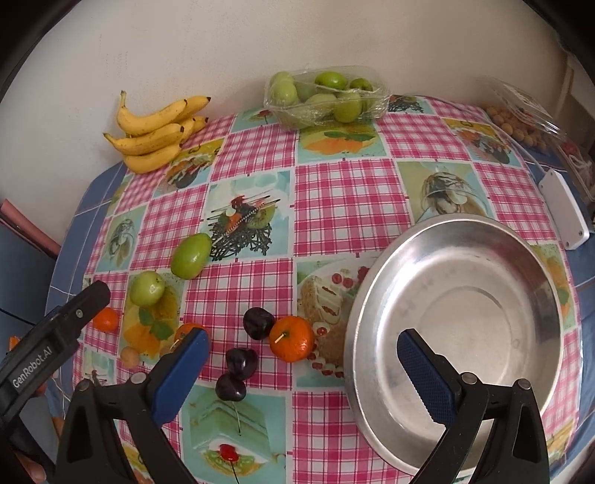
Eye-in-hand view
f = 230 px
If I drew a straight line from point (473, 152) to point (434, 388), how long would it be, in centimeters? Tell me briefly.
Measured point to point, point (473, 152) and point (434, 388) are 33 cm apart.
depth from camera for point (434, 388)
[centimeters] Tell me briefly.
Point (434, 388) appears at a camera distance of 7 cm.
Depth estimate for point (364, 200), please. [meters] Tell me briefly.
The estimated depth of point (364, 200) from the camera is 0.23 m.
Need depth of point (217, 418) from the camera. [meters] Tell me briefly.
Seen from the camera, point (217, 418) lies at a depth of 0.17 m.
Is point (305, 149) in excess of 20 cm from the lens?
yep
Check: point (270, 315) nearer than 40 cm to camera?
yep
